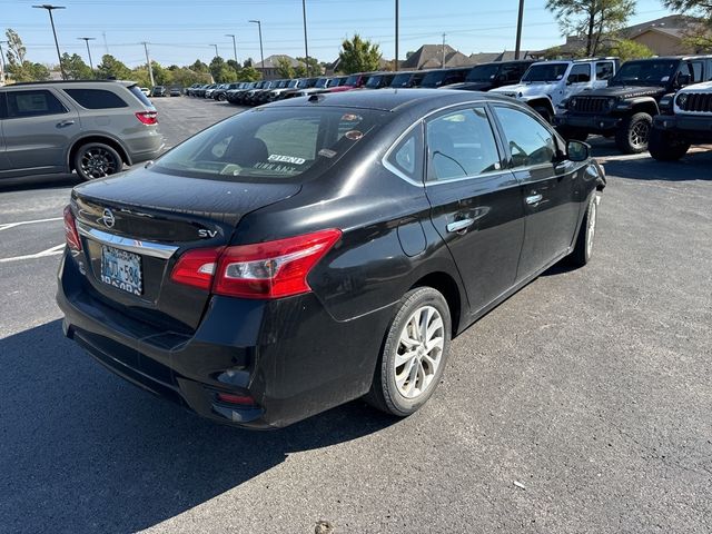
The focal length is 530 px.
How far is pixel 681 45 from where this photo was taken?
26172 millimetres

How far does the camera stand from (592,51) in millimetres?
28406

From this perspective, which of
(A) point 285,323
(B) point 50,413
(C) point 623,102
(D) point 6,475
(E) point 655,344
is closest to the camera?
(A) point 285,323

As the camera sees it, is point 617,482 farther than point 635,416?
No

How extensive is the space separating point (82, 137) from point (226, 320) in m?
8.76

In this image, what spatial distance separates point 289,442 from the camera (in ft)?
9.04

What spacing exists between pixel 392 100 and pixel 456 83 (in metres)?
18.0

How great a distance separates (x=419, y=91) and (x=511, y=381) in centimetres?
192

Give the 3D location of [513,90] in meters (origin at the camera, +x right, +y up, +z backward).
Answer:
(4.28, 4.80, -14.41)

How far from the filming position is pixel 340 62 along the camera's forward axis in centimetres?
5547

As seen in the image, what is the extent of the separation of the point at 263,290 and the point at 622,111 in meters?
12.1

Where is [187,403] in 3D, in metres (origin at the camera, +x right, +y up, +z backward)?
(-0.72, -0.59, -2.28)

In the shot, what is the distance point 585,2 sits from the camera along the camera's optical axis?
1071 inches

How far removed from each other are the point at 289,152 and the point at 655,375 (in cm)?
261

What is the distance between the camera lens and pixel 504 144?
3568mm

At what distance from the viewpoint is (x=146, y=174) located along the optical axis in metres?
2.86

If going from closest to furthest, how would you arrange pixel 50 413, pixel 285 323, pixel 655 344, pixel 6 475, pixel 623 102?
pixel 285 323 < pixel 6 475 < pixel 50 413 < pixel 655 344 < pixel 623 102

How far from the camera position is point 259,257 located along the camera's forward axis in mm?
2076

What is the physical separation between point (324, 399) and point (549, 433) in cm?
125

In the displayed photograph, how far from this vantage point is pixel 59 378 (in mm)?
3311

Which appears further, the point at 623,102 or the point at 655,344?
the point at 623,102

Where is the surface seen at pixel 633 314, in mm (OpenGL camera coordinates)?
(2167, -369, -4137)

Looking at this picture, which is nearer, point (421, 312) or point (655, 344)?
point (421, 312)
